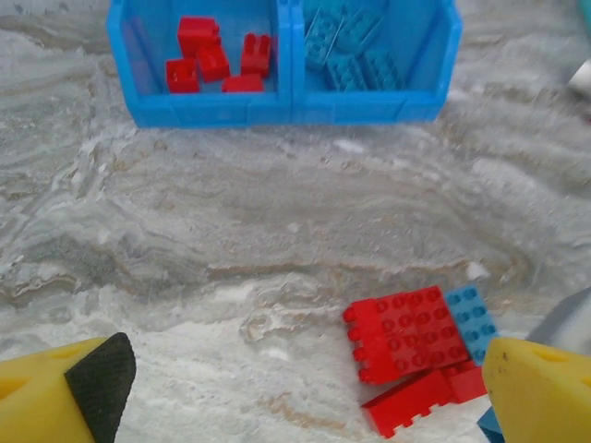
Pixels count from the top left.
Measuring how far the red lego at <181, 71> is from the blue brick at <466, 305>, with the tape's end hooked on the blue brick at <466, 305>, which way does the tape run across the photo: right or left?
Answer: left
If the image were wrongly displayed as its mirror image, which way would one look from the red lego at <181, 71> to find the blue brick at <466, 305>, right or left?
Answer: left
Which side edge of the image, right or left, would the square red plastic brick at <198, 32> reach if pushed sideways along the longest route out?
Answer: right
